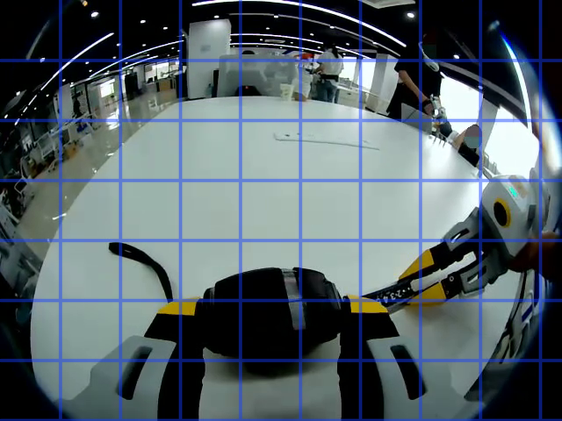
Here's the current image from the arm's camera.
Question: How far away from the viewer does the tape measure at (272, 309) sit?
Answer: Around 7.4 cm.

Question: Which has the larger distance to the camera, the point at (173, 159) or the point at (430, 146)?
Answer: The point at (430, 146).

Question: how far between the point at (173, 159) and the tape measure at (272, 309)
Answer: Around 35.5 cm.

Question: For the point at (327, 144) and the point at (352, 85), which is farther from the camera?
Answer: The point at (352, 85).

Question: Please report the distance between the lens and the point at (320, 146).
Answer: Around 40.4 cm.

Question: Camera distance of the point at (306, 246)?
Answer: Around 20.4 cm.

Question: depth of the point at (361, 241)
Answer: Around 21.5 cm.

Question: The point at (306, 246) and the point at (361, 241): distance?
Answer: Around 7.4 cm.

